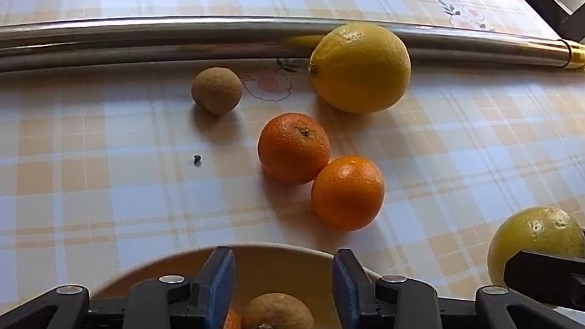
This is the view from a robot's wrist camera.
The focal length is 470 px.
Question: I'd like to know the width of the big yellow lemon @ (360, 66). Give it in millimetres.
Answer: I'd estimate 62 millimetres.

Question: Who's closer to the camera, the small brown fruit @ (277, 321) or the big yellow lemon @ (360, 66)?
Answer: The small brown fruit is closer.

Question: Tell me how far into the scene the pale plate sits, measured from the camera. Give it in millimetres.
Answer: Approximately 192 millimetres.

